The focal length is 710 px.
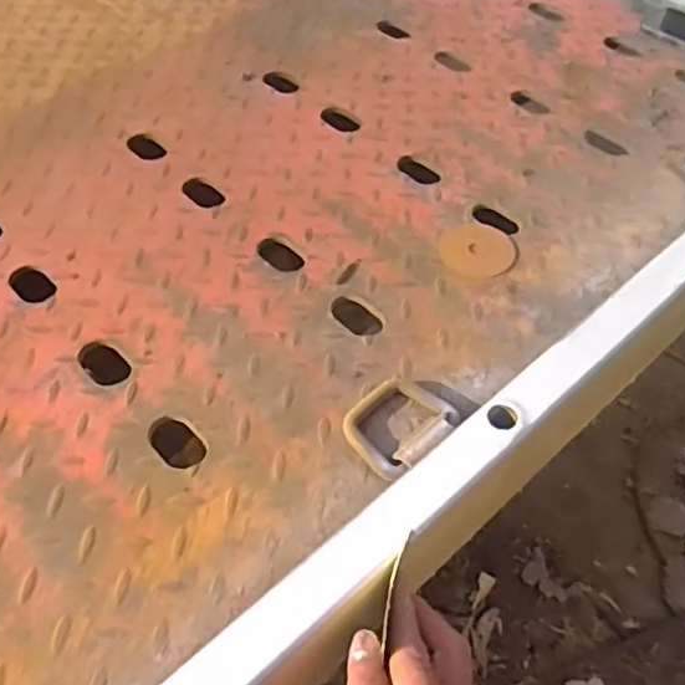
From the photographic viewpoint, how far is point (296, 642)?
1.398 ft

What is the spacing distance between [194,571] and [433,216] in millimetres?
431

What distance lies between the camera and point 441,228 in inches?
28.97

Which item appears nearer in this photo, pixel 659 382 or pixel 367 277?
pixel 367 277

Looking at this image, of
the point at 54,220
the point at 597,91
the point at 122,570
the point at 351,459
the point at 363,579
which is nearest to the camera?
the point at 363,579

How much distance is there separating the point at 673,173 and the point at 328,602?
623 mm

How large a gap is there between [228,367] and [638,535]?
1202 millimetres

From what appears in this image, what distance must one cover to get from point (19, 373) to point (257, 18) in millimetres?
634

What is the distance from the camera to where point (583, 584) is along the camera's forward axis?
1445mm

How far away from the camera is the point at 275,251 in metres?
0.717

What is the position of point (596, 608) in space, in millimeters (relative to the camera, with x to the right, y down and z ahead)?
(508, 533, 1405)

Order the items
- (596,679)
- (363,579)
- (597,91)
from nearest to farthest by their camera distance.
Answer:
(363,579) → (597,91) → (596,679)

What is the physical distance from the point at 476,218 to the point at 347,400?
270 mm

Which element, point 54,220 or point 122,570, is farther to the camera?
point 54,220

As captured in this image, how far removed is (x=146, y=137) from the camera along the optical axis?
32.82 inches

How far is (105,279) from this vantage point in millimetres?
690

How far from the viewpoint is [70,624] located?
0.482 m

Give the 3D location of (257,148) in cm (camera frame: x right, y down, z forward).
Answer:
(-9.6, -22.1, 82.2)

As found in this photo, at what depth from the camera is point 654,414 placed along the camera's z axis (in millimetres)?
1781

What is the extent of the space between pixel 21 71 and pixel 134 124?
18.9 centimetres

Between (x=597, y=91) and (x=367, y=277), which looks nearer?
(x=367, y=277)

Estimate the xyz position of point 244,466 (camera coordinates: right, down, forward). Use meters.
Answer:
(-0.077, 0.098, 0.559)

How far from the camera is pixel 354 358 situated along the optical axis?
0.625 meters
